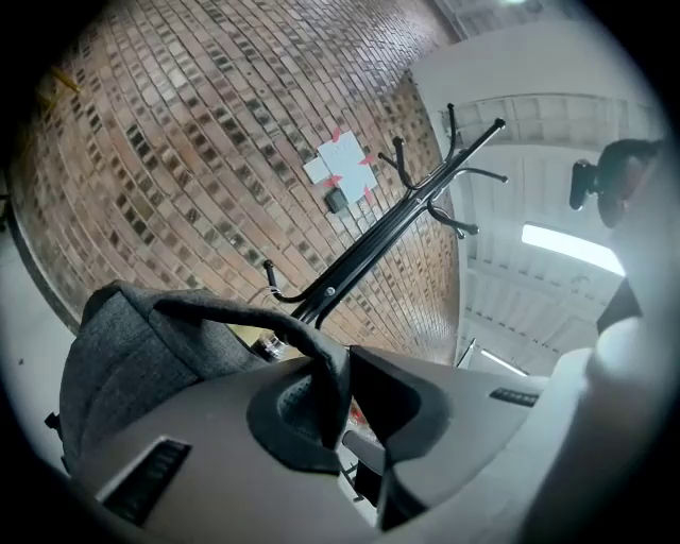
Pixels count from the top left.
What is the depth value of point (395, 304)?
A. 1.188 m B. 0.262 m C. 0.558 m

A

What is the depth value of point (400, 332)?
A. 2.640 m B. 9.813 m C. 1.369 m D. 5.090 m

C

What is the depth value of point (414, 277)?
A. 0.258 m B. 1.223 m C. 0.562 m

B

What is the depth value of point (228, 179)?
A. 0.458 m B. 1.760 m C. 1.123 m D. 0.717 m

A

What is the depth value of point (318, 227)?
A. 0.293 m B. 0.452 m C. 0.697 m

C

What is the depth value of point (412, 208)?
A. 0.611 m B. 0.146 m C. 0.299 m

C

